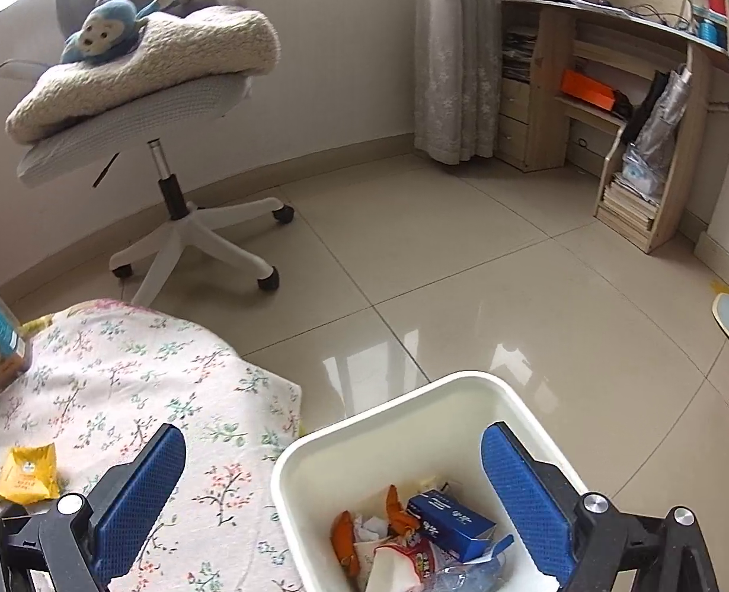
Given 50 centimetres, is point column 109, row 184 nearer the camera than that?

no

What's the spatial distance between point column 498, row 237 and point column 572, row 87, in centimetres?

I get 80.1 centimetres.

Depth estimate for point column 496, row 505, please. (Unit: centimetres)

I'd say 36.2 centimetres.

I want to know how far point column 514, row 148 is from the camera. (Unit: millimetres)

1289 millimetres from the camera.

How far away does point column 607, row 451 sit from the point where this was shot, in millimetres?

About 490 millimetres from the camera.

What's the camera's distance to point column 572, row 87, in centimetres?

Around 108.2 centimetres.

